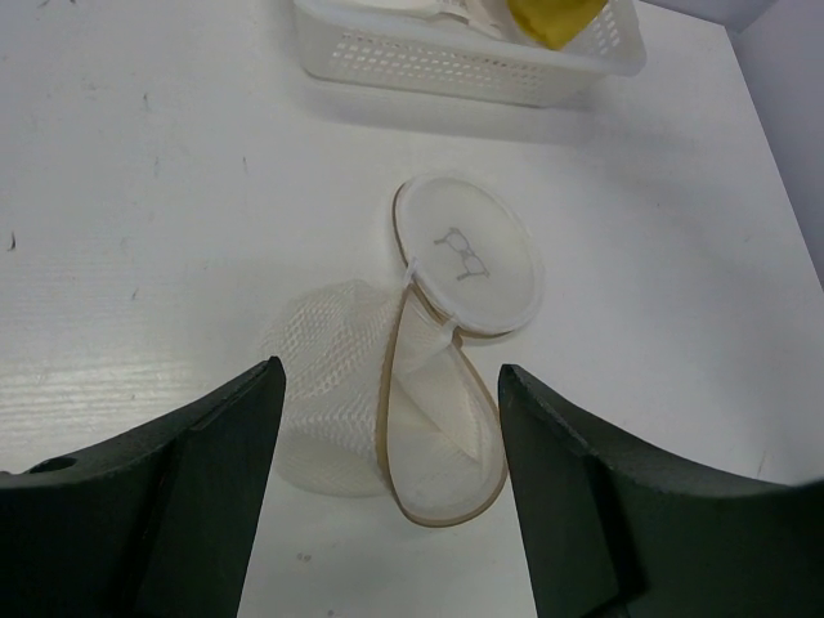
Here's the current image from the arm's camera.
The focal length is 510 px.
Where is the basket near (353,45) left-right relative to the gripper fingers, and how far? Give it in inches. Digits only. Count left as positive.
1.7
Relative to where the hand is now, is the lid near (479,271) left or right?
right
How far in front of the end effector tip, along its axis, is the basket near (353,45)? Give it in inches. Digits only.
13.1
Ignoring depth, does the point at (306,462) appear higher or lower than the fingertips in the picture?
lower
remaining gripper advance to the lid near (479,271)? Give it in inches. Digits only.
9.4
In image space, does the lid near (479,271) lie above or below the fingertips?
above
